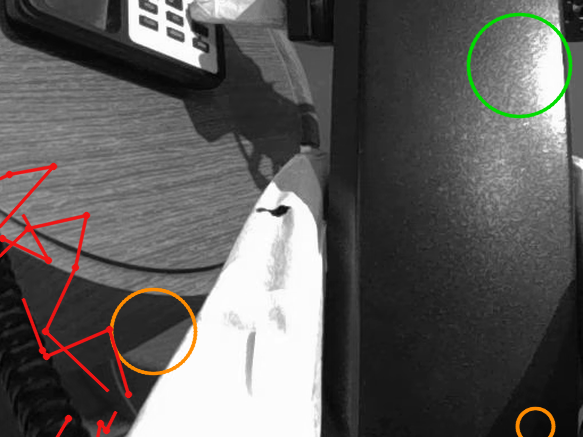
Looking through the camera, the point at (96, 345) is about 47 cm away.
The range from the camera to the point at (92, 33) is 47 cm.
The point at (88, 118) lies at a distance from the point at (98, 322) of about 13 cm.
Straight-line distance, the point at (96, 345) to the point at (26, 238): 9 cm.
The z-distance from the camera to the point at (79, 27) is 46 cm.
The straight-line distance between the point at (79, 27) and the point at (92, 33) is 1 cm.
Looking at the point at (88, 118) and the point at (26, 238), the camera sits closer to the point at (26, 238).
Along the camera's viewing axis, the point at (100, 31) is 47 cm out.
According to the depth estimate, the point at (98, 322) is 45 cm from the camera.
